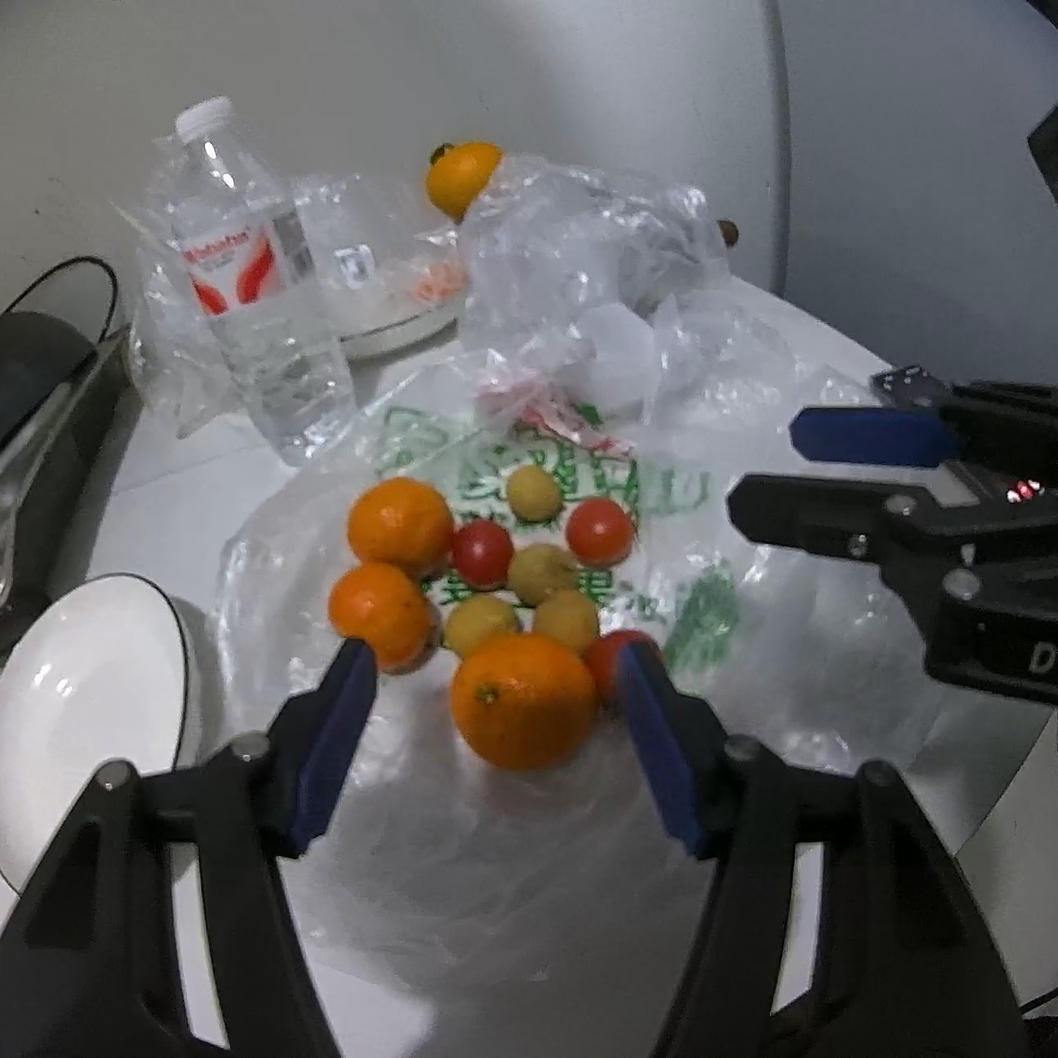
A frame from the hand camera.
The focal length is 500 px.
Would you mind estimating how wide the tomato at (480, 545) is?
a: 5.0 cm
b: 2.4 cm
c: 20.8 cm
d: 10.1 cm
b

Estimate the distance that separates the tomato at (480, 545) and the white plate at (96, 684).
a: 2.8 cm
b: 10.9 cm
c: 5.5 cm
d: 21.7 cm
d

